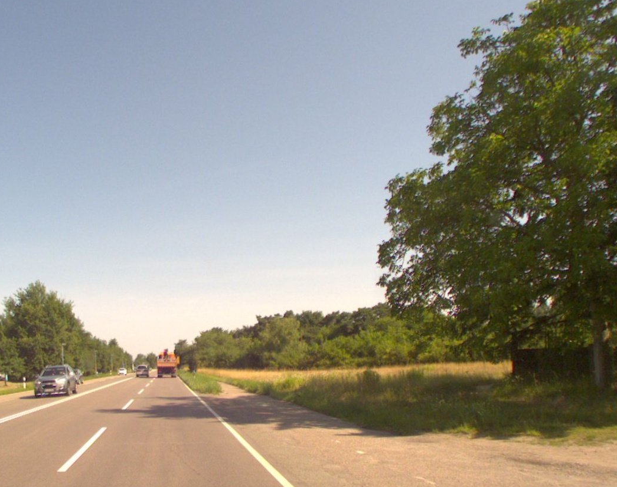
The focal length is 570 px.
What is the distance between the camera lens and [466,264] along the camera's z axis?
62.0 ft

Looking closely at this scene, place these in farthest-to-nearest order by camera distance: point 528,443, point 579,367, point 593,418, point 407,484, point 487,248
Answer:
point 579,367
point 487,248
point 593,418
point 528,443
point 407,484

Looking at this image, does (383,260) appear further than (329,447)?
Yes

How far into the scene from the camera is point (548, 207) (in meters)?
16.6

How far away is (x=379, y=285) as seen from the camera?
23.1m

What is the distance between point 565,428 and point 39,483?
418 inches

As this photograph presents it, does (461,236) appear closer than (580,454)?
No

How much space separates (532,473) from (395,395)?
13045mm

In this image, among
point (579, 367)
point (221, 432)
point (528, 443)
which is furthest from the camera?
point (579, 367)

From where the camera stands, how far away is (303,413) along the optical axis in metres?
18.4

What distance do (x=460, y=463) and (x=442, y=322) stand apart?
13317mm

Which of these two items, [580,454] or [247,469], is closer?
[247,469]

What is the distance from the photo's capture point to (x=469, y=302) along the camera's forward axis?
17662 mm

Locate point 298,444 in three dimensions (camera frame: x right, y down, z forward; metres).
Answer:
(-0.20, 3.84, 11.01)

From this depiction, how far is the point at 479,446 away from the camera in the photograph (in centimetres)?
1141

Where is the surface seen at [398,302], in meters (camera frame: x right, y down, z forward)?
(2.81, 2.06, 21.02)

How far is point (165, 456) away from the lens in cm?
885

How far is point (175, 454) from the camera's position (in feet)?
29.9

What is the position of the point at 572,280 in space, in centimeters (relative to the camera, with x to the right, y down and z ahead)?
(604, 109, 1611)

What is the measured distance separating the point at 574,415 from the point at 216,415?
8869 mm

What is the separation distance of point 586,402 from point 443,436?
6.12m

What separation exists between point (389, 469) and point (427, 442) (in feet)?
12.1

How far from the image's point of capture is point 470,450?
11.1m
